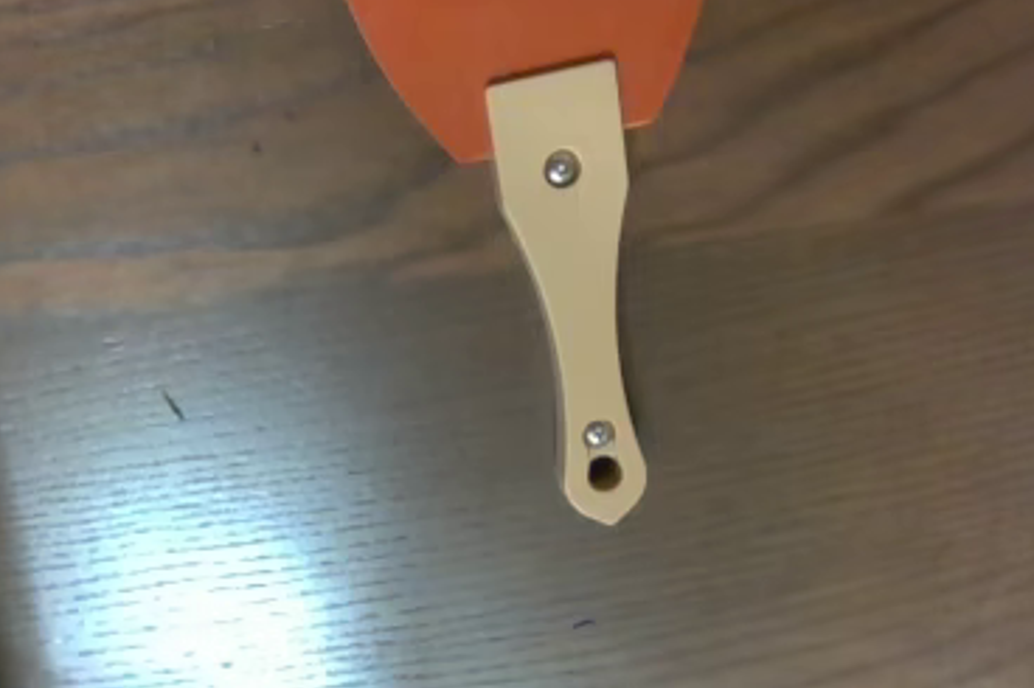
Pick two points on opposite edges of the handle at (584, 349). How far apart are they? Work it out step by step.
Actual span ≈ 12.7 cm
Endpoints: (550, 73), (606, 524)
Span in the image = √((606 − 550)² + (524 − 73)²) = 454 px
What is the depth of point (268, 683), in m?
0.31
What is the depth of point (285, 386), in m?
0.27
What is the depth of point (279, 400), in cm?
27.6
